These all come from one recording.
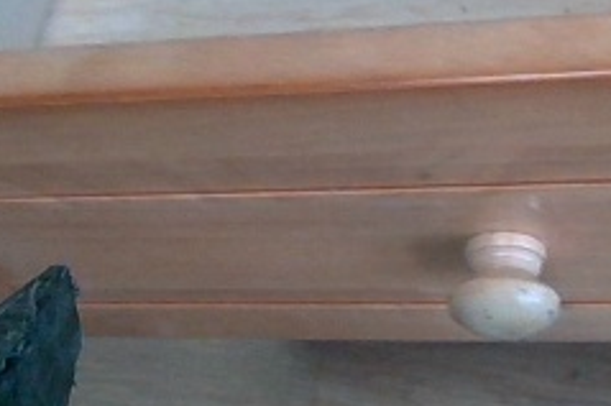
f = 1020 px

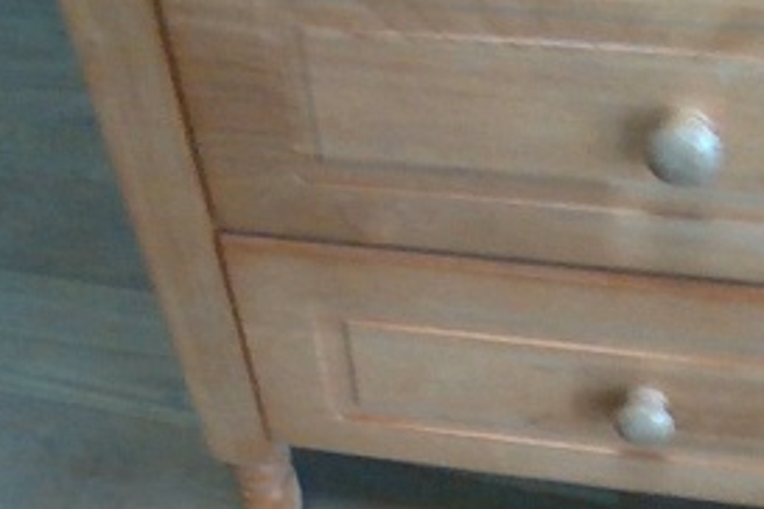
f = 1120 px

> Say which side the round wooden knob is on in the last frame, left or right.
right
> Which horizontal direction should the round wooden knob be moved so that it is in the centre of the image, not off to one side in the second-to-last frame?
left
